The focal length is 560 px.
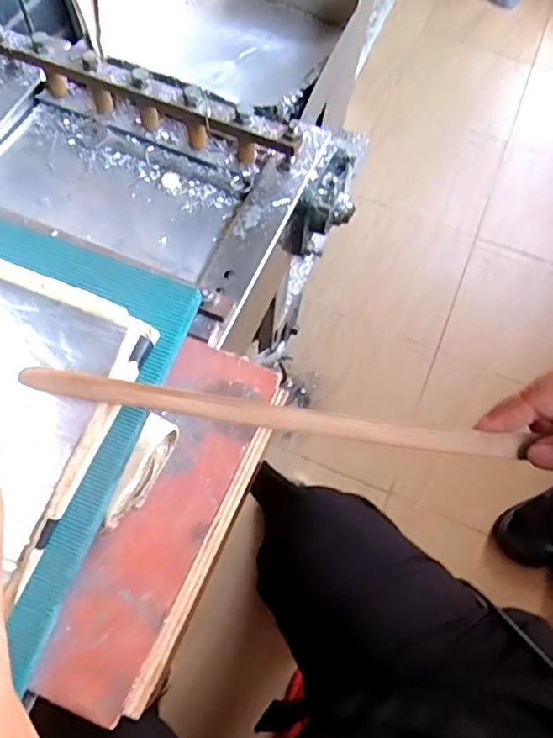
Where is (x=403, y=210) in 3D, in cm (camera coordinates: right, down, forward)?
(29.8, -37.1, 132.0)

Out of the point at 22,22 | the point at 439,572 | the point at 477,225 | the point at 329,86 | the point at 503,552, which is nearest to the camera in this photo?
the point at 439,572

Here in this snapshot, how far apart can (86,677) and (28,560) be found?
0.079m

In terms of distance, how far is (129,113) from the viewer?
0.529 m

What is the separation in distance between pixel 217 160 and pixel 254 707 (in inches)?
32.64

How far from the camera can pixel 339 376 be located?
1.120 m

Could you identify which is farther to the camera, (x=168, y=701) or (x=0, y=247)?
(x=168, y=701)

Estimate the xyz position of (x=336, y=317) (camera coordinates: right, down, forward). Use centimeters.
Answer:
(12.3, -10.6, 115.7)

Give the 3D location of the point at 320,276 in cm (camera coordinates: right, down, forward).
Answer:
(9.2, -19.1, 117.0)

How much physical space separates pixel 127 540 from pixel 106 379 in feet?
0.355

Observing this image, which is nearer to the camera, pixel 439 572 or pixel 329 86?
pixel 439 572

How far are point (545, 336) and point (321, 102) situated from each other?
0.900 metres

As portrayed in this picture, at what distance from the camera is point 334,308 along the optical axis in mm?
1161

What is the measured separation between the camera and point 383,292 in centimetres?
120.8

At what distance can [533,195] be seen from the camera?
51.72 inches

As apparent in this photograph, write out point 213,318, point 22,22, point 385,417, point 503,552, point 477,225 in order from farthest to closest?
point 477,225 → point 385,417 → point 503,552 → point 22,22 → point 213,318

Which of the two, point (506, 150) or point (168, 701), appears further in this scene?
point (506, 150)

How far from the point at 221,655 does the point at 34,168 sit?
772 millimetres

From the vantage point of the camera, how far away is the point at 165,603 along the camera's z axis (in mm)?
342

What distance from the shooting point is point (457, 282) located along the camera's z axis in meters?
1.285

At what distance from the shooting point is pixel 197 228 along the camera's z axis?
0.482 metres

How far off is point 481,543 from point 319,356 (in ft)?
1.479

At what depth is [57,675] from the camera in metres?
0.319
